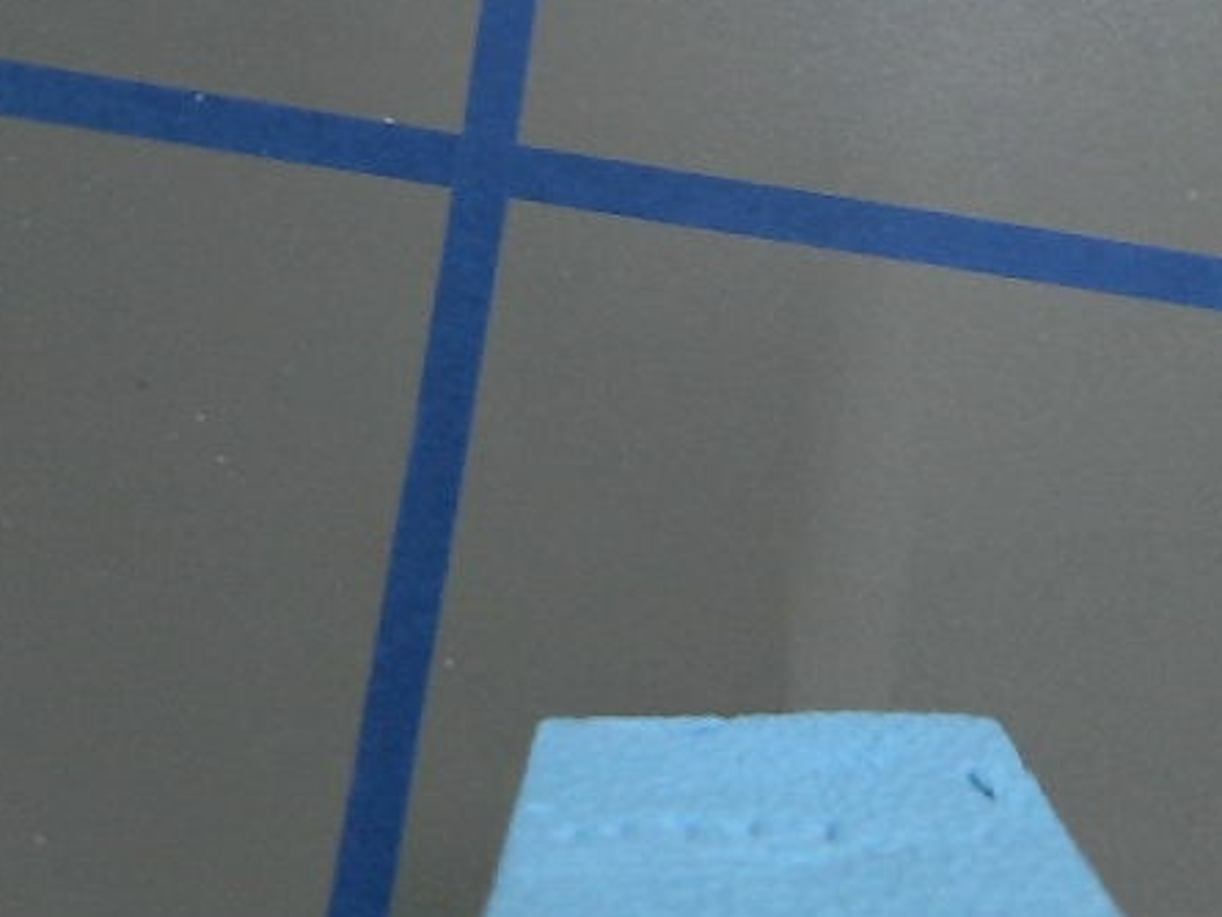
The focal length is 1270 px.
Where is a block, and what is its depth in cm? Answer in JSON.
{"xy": [752, 841], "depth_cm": 12.8}
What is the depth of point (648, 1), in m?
0.23
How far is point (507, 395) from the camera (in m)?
0.22
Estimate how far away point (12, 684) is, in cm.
21.1
